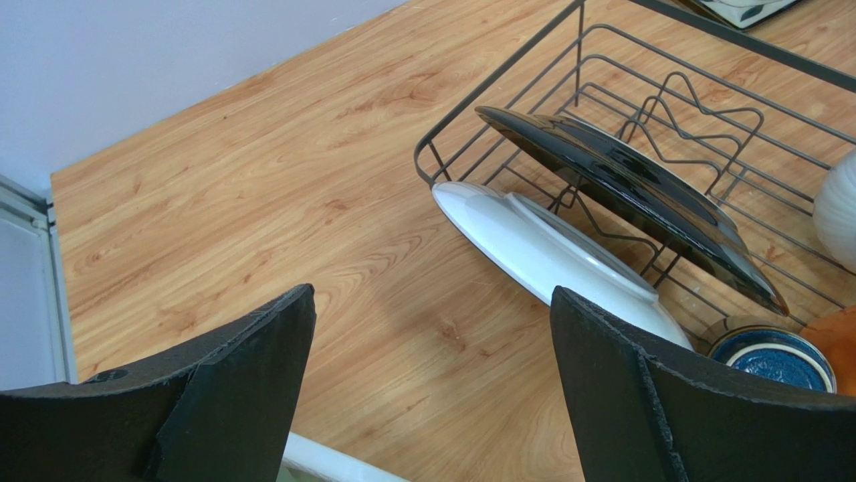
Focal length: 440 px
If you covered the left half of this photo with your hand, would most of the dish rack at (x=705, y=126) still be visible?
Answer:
yes
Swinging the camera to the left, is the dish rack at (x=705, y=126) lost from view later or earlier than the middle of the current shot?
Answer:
earlier
